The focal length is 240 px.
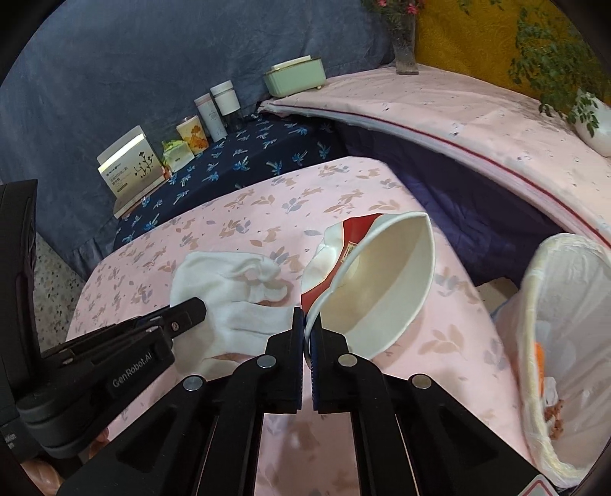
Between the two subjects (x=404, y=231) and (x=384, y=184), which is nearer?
(x=404, y=231)

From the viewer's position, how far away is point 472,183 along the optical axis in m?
0.386

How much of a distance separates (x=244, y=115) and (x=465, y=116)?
30.33 inches

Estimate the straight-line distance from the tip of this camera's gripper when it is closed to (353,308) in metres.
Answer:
0.035

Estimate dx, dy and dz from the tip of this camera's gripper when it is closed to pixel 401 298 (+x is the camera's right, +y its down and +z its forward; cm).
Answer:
(5.7, -1.1, 0.8)

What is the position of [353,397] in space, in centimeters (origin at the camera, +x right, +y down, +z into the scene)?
(1.5, 4.5, 6.6)

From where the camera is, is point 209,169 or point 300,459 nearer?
point 300,459

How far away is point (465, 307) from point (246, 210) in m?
0.284

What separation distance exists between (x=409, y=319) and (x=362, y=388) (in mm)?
81

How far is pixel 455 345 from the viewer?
0.137m

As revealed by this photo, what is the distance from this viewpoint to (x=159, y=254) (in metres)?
0.313

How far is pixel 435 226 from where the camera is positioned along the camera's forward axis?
0.219m

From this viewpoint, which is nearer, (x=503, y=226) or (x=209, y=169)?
(x=503, y=226)

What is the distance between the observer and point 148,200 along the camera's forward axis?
58.3 cm

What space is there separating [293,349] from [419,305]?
0.274ft

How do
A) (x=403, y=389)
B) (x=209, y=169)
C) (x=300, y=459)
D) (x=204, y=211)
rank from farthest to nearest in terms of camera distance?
(x=209, y=169) > (x=204, y=211) > (x=300, y=459) > (x=403, y=389)

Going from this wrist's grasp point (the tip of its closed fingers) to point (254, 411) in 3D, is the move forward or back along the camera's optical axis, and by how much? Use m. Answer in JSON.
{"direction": "back", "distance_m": 0.073}

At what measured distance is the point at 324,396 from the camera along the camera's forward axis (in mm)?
66

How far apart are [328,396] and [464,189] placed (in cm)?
53.0

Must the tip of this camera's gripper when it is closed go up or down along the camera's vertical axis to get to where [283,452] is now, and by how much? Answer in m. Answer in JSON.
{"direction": "down", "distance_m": 0.101}

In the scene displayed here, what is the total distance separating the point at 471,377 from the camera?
11.8cm

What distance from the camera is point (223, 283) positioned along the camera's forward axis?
0.167m

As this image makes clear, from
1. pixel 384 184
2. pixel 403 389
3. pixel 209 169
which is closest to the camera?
pixel 403 389

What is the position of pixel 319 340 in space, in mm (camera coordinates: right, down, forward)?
(5, 35, 94)

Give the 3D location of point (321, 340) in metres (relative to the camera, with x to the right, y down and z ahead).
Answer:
(0.006, 0.035, 0.094)

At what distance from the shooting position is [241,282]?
0.174 meters

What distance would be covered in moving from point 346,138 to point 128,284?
0.664m
